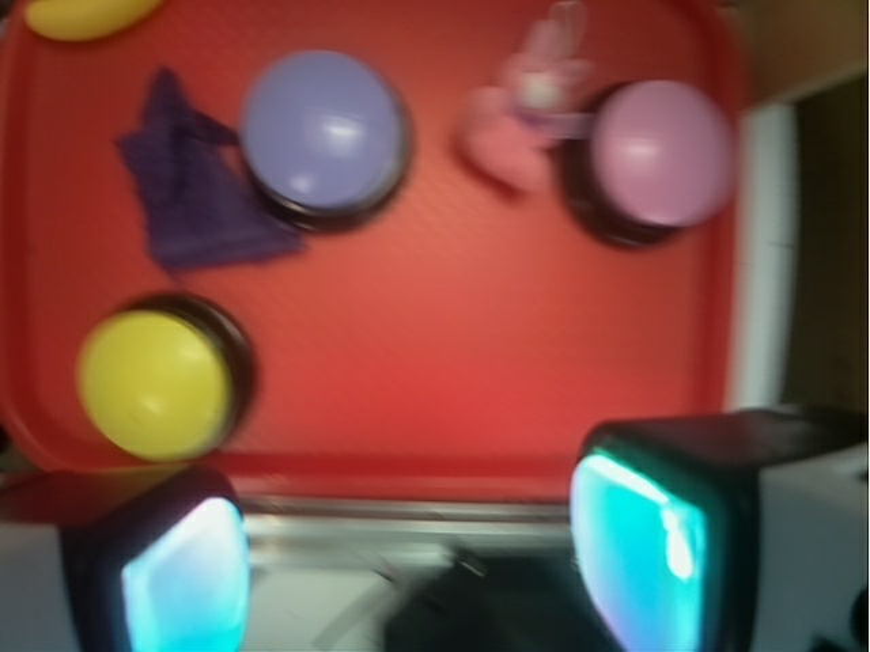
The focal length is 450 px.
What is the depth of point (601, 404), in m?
0.25
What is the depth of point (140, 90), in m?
0.22
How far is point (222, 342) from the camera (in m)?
0.21
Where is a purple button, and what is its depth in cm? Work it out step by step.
Location: (324, 136)
Edges: (313, 50), (333, 214)
Span in pixels = sqrt((333 - 313)^2 + (214 - 50)^2) = 165 px
True span: about 7.0 cm
Depth = focal length * true span / span in pixels = 450 * 7.0 / 165 = 19.1 cm
